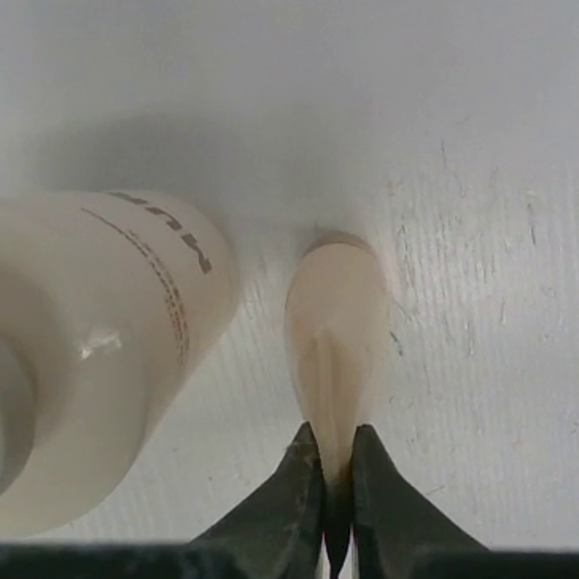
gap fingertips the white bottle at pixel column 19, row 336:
7.3 cm.
